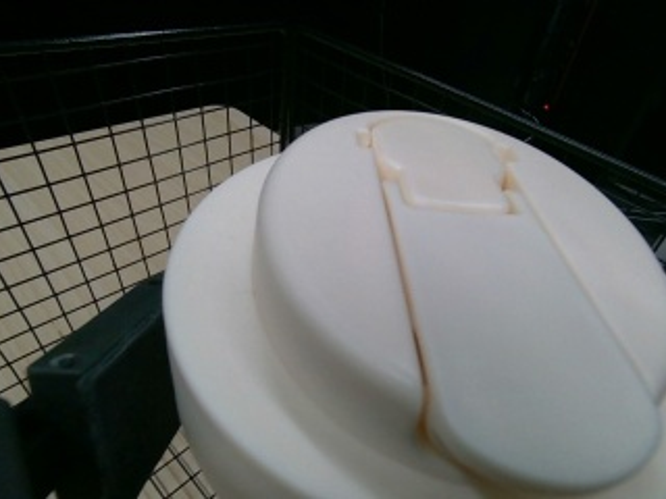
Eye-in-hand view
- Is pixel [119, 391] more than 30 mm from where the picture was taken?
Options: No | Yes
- Yes
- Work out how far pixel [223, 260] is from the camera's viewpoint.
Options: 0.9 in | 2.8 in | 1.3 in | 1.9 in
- 2.8 in
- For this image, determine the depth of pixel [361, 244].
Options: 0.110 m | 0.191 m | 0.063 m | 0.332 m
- 0.063 m
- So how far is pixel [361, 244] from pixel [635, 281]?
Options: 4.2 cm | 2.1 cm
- 4.2 cm
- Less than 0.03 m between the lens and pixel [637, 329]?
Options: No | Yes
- No
